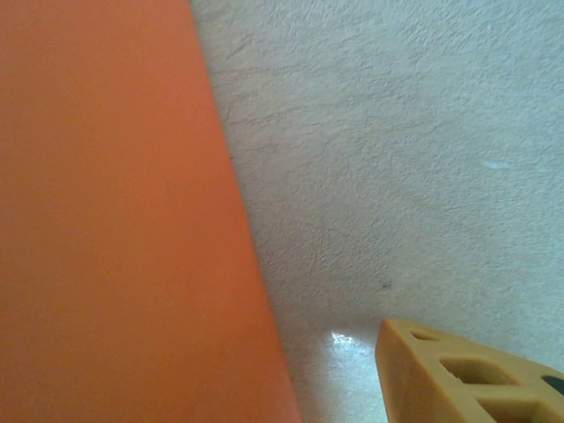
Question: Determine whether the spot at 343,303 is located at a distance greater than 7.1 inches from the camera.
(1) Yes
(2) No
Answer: (2) No

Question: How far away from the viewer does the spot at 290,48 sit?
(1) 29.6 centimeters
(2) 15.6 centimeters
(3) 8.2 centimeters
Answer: (3) 8.2 centimeters

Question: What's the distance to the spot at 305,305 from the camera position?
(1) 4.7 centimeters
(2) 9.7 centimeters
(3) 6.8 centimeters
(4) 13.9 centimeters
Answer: (2) 9.7 centimeters

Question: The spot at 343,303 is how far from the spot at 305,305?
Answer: 1.0 centimeters

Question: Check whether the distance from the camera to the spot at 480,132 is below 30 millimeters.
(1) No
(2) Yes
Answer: (1) No

